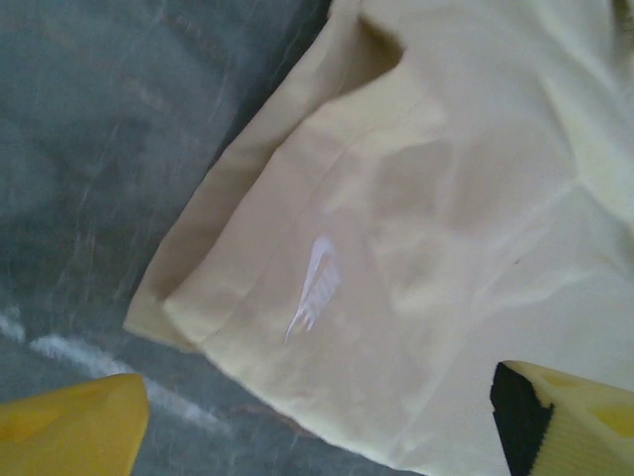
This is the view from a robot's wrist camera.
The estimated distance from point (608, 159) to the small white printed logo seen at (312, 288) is 0.25 meters.
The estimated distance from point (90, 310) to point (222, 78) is 0.09 meters.
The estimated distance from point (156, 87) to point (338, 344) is 0.12 meters.
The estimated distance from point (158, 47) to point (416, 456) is 0.24 meters.
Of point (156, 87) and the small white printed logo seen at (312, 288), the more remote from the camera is the small white printed logo seen at (312, 288).
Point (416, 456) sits 0.22 meters from the camera.
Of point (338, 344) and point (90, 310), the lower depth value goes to point (90, 310).
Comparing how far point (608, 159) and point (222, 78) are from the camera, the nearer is point (222, 78).
